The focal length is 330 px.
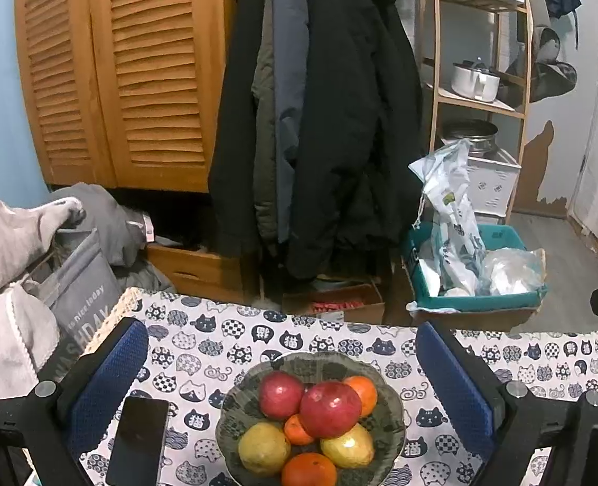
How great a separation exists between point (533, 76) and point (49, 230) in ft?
4.352

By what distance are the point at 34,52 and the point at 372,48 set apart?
0.986 meters

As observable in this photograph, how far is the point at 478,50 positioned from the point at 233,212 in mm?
987

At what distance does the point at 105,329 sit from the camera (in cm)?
49.8

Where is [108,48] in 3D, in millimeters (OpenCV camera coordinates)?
(-481, -490, 609)

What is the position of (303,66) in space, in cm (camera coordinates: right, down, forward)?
(1.2, -33.8, 55.7)

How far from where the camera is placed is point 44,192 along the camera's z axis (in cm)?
91.6

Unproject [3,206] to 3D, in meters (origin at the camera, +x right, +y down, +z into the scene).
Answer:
(-0.629, -0.068, 0.474)

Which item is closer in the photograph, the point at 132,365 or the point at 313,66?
the point at 132,365

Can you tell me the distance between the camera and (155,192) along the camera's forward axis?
1.016 m

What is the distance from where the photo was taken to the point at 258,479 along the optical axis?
12.24 inches

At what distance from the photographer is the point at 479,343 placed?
1.603 ft

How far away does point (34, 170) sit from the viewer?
0.847m

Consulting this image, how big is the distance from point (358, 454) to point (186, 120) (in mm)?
751

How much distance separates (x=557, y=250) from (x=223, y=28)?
1792 millimetres

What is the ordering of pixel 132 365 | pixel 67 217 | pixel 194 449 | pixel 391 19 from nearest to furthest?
pixel 132 365, pixel 194 449, pixel 67 217, pixel 391 19

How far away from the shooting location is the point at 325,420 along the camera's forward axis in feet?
1.072

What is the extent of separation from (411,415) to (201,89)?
0.751m

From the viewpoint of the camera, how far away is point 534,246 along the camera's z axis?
1.358 meters

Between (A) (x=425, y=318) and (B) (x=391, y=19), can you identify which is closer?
(A) (x=425, y=318)

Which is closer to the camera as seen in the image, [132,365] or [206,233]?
[132,365]

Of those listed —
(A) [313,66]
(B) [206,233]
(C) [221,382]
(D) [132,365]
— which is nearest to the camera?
(D) [132,365]

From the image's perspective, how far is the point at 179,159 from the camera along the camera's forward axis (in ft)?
2.534
